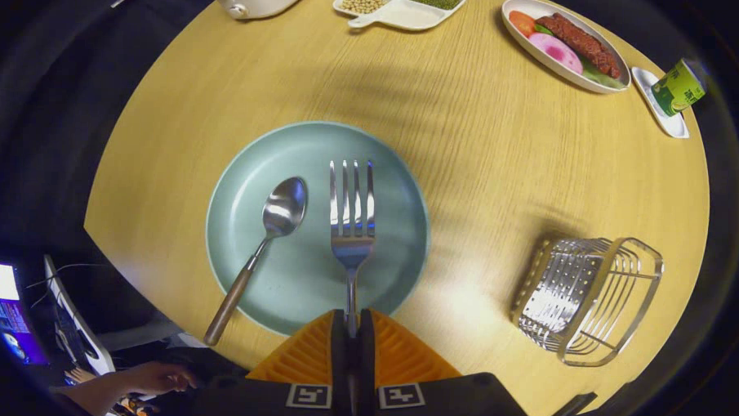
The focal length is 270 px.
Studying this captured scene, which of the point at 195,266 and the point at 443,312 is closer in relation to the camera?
the point at 443,312

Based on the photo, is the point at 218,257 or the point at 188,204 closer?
the point at 218,257

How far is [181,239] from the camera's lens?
0.821ft

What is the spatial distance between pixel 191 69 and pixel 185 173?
231mm

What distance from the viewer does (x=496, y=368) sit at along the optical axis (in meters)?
0.19

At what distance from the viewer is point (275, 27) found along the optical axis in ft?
0.99

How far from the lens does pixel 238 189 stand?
9.22 inches

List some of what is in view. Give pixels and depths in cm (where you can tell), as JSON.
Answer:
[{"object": "spoon", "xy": [264, 244], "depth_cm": 22.7}, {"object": "teal plate", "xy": [268, 150], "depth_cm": 23.2}, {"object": "wire cutlery holder", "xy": [588, 297]}, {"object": "table", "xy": [480, 150], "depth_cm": 23.0}]

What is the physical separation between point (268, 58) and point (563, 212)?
40.3 centimetres

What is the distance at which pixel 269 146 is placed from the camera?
0.753 ft

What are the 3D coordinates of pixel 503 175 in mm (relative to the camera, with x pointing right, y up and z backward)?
(123, 34, -224)

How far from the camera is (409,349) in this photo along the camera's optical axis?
0.312 feet

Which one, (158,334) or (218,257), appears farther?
(158,334)

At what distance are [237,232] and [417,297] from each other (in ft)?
0.59

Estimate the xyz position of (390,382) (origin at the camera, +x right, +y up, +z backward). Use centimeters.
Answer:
(0.8, -6.8, -7.2)

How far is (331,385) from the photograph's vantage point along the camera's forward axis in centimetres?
6.9

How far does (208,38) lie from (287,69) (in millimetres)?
258

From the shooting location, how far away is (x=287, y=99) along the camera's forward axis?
0.27 m
